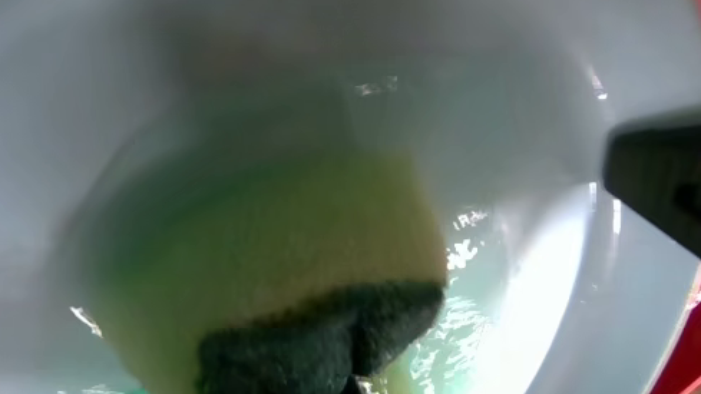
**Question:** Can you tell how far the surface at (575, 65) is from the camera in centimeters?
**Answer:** 10.4 cm

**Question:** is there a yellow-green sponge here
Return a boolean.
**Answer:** true

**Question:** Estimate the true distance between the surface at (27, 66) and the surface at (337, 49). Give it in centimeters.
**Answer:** 4.5 cm

